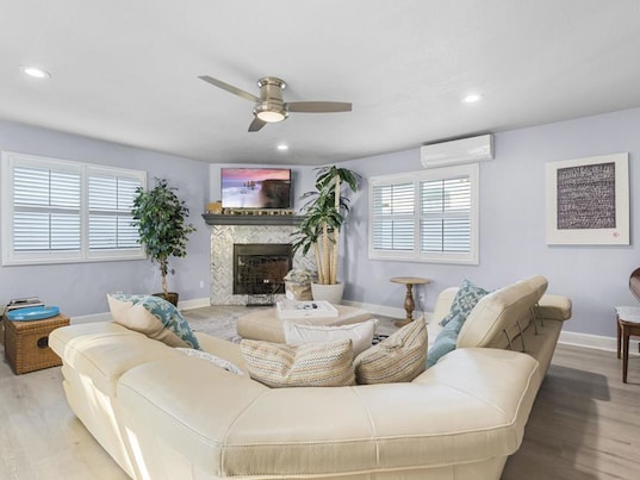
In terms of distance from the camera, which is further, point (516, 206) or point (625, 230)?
point (516, 206)

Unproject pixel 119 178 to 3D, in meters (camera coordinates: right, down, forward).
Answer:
(-2.82, -0.87, 4.88)

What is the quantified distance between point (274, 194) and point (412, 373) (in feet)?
15.9

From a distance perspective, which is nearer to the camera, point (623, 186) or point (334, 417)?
point (334, 417)

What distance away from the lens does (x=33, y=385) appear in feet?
8.96

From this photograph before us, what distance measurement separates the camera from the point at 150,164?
5196 millimetres

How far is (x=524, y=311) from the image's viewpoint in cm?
187

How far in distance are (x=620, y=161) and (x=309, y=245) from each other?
3.83m

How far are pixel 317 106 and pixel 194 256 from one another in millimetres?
3814

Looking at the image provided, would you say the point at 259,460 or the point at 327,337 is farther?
the point at 327,337

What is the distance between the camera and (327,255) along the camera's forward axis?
17.5ft

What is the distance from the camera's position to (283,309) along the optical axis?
11.2 feet

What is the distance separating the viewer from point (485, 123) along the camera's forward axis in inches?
154

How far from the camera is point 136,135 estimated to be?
14.2 ft

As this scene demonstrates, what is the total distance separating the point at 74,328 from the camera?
1859mm

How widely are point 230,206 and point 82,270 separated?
227 cm

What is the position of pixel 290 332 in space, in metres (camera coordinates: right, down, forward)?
(-0.16, 0.48, 1.81)

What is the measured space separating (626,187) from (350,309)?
2980 mm

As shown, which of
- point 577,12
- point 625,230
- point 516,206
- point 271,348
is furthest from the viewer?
point 516,206

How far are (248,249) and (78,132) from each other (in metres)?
2.89

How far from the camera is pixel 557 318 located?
8.32ft

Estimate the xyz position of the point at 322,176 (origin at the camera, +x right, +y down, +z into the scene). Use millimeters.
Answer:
(32, -982, 5452)

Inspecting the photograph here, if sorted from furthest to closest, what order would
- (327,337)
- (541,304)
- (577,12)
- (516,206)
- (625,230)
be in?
1. (516,206)
2. (625,230)
3. (541,304)
4. (577,12)
5. (327,337)
